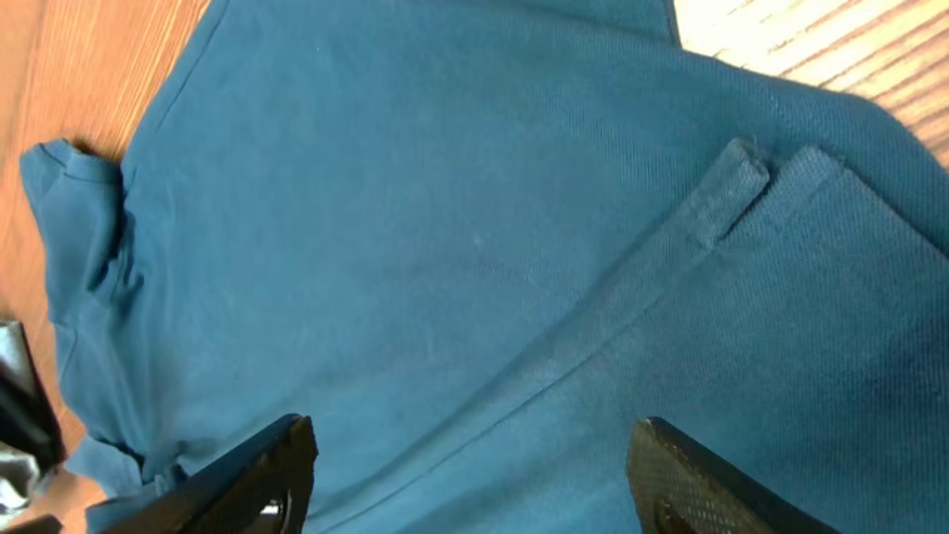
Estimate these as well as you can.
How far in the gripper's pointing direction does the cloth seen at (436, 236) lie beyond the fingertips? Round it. 6 inches
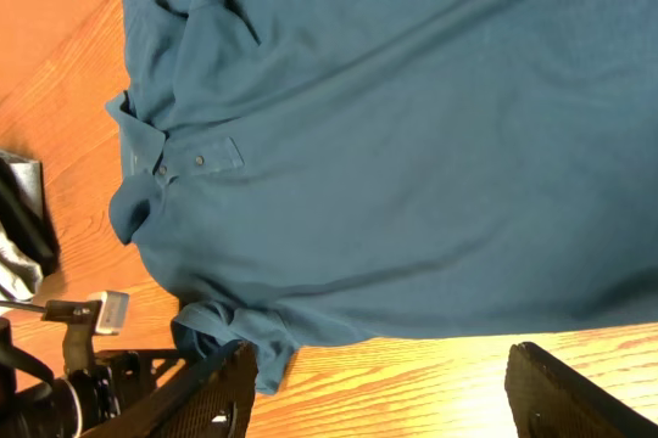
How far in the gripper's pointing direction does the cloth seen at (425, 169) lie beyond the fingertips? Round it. 11 inches
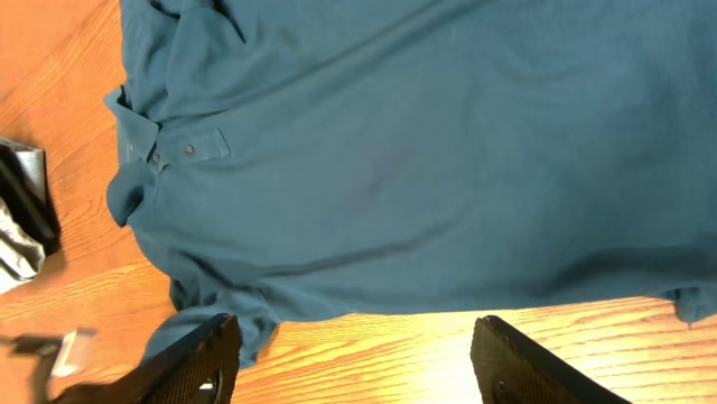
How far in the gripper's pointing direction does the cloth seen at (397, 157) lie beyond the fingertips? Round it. 11 inches
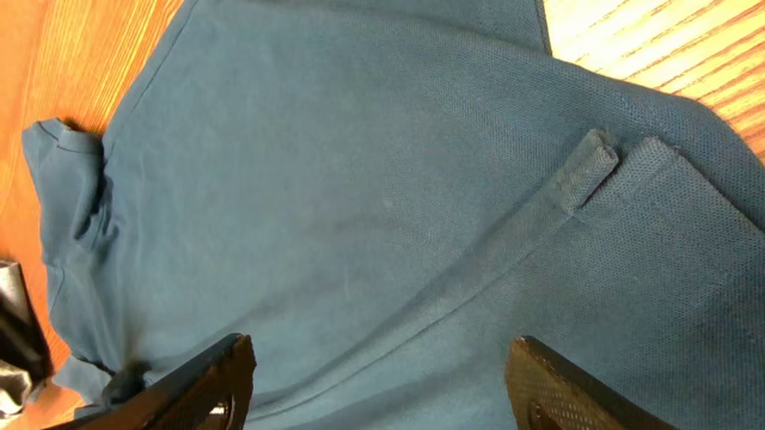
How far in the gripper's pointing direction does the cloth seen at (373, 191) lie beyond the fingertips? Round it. 5 inches
